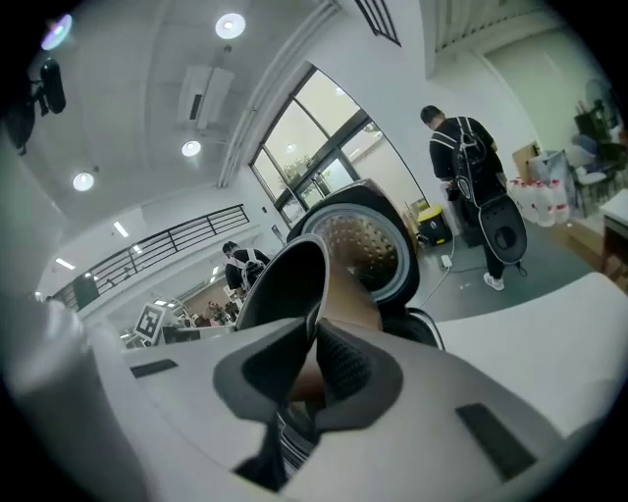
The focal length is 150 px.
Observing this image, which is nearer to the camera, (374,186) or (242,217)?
(374,186)

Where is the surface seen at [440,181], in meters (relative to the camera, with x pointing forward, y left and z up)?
(1.913, -2.088, 1.095)

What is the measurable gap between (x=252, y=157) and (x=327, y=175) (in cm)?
285.5

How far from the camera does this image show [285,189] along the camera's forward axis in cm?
410.6

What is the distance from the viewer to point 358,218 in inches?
9.83

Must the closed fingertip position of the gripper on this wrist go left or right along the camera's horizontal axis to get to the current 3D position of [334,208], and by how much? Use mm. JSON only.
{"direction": "right", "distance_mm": 42}

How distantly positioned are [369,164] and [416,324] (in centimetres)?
311.2

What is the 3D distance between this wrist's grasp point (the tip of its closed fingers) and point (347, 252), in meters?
0.213

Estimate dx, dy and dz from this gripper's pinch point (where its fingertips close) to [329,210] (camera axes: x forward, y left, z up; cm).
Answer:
(16.4, -3.3, 12.2)

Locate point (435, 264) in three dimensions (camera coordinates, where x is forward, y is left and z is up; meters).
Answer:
(1.678, -1.629, -0.230)

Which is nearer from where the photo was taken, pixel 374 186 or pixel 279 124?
pixel 374 186

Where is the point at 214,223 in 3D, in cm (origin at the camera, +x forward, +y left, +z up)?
(422.8, 326.5, 78.8)

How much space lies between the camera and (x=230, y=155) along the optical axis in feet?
12.404

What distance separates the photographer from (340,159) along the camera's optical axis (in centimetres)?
289.0

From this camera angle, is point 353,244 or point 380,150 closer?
point 353,244

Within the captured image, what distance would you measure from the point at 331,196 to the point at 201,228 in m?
5.110

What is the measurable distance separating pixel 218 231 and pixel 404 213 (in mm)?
5099

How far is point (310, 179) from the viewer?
3.501 metres

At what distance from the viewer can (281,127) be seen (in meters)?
3.276

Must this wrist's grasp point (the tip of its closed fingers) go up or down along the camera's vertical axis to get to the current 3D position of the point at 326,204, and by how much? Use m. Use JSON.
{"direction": "up", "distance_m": 0.132}

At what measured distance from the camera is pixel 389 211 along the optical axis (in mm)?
209

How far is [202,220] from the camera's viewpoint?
400.4 centimetres

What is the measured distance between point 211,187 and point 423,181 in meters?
6.248

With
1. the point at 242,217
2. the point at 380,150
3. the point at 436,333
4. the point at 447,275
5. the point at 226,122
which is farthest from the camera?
the point at 242,217

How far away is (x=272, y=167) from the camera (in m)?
4.017

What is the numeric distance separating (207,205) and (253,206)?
1.607 metres

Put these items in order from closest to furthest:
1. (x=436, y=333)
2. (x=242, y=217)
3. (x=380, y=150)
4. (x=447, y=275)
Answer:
(x=436, y=333) → (x=447, y=275) → (x=380, y=150) → (x=242, y=217)
